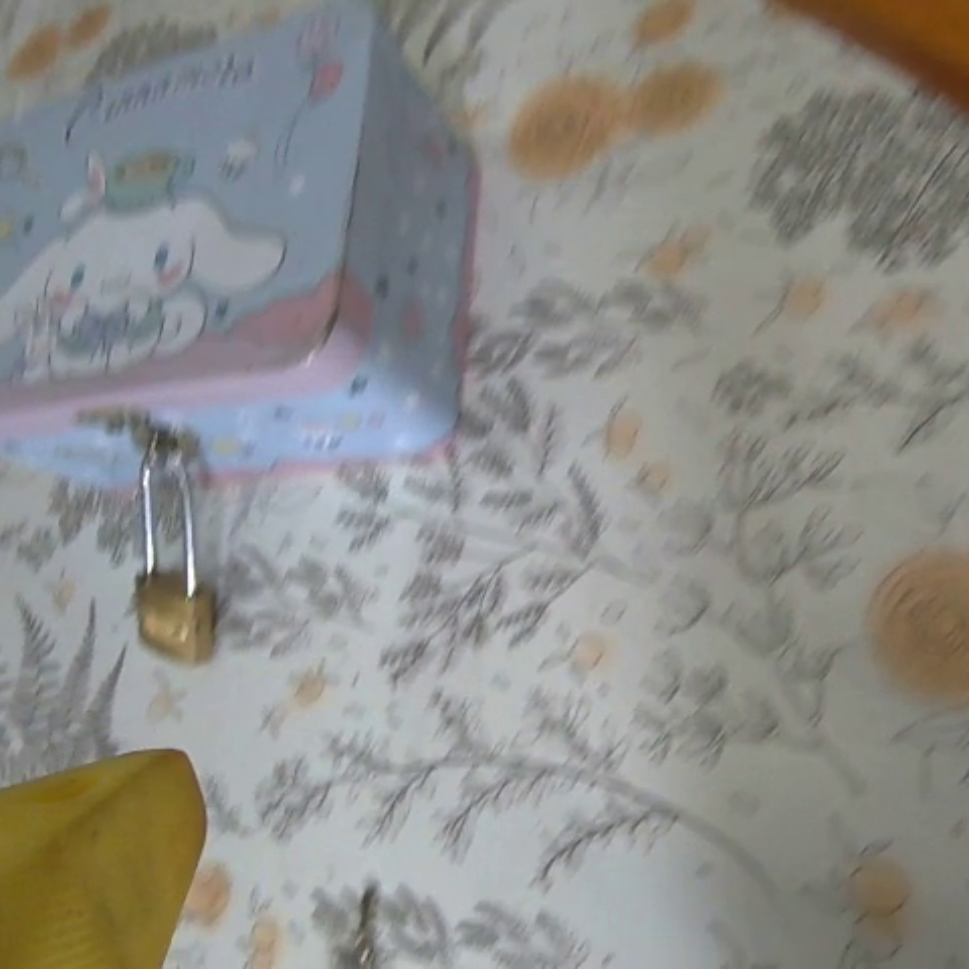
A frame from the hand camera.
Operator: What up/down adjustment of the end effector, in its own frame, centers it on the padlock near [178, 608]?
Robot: 7.7 cm down.
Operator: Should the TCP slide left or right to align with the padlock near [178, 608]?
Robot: Left.
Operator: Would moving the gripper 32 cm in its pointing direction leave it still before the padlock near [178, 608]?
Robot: No.
